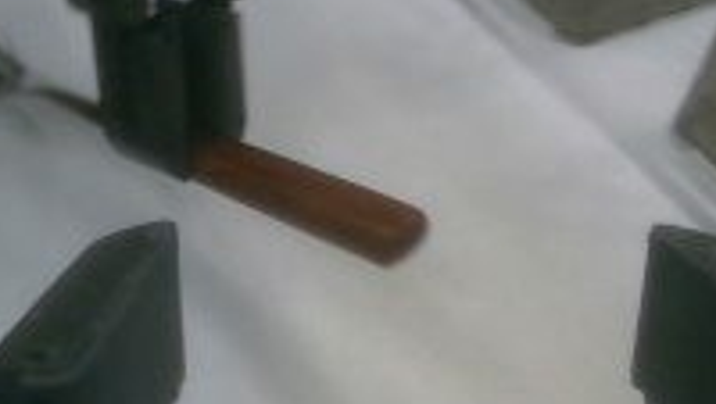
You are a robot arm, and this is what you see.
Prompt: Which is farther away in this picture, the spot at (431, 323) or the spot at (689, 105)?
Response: the spot at (689, 105)

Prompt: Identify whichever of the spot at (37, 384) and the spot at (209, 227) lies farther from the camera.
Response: the spot at (209, 227)

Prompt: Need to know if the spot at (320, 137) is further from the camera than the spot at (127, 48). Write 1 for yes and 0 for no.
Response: 1

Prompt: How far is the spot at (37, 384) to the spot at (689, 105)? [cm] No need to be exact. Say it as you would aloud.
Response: twenty-six centimetres

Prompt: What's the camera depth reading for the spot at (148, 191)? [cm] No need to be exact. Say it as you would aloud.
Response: twenty-five centimetres

